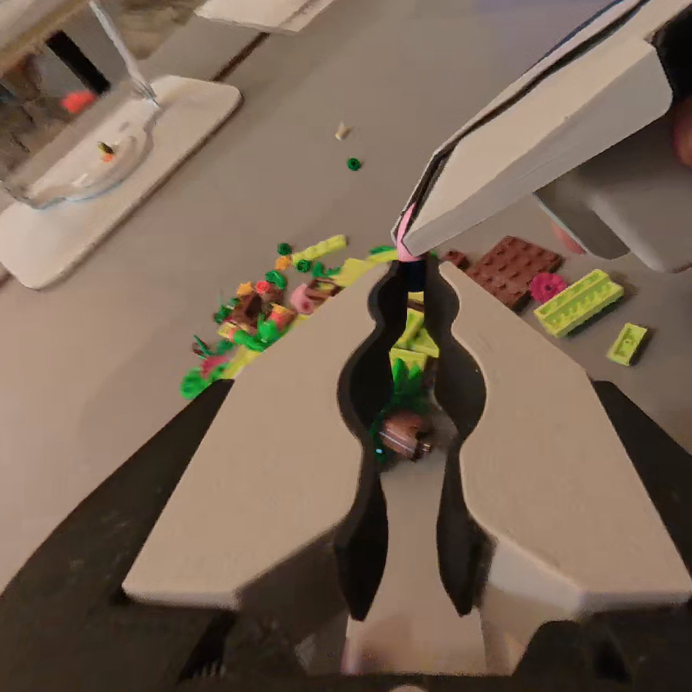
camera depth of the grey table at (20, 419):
37.7 cm
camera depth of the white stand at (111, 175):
49.5 cm
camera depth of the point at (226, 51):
56.4 cm
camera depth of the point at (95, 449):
32.9 cm
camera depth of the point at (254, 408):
9.2 cm
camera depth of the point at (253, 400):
9.3 cm
